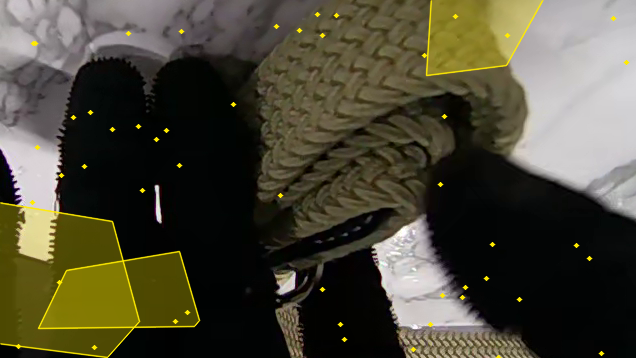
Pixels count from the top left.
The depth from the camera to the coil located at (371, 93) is 96 mm.
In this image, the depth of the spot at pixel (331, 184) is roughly 109 mm.
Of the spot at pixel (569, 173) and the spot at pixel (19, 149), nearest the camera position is the spot at pixel (19, 149).
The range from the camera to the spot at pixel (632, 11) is 134 mm.
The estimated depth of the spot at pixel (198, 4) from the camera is 111 mm.
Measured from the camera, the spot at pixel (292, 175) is 104 mm away.
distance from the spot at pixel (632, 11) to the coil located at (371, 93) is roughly 76 mm
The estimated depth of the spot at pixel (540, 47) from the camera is 140 mm.
